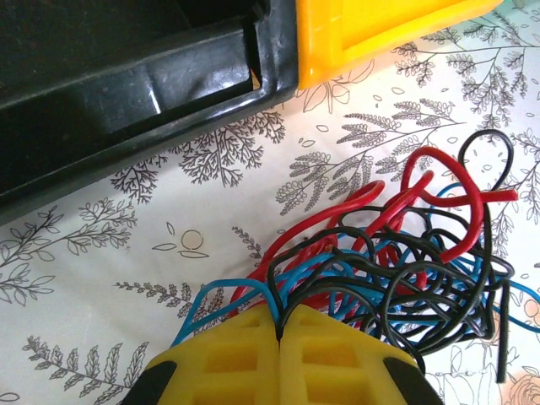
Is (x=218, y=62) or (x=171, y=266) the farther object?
(x=171, y=266)

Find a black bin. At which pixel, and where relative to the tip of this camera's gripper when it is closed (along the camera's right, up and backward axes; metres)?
(126, 93), offset (-0.039, 0.062, 0.012)

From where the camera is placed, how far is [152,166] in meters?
0.12

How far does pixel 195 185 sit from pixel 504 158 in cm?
15.8

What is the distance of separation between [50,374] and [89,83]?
86 millimetres

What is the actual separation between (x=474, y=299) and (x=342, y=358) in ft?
0.16

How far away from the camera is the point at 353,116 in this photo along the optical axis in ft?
0.49

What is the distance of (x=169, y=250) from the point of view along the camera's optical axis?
11.5cm

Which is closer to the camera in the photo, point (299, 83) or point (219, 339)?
point (219, 339)

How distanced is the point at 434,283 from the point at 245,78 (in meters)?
0.09

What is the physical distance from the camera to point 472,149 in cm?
16.5

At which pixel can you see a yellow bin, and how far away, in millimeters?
[380,25], 114 millimeters

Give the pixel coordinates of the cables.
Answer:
[406,261]

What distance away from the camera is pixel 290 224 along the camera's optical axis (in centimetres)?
12.9

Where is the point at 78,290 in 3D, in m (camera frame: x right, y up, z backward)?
(-0.062, -0.028, -0.104)

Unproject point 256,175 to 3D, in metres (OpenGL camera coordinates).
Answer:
(-0.007, 0.011, -0.129)

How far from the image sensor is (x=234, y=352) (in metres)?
0.07

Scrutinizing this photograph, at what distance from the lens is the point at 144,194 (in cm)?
11.6

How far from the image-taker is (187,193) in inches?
4.74

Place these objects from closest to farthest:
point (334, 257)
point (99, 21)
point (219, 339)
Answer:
point (219, 339) < point (334, 257) < point (99, 21)
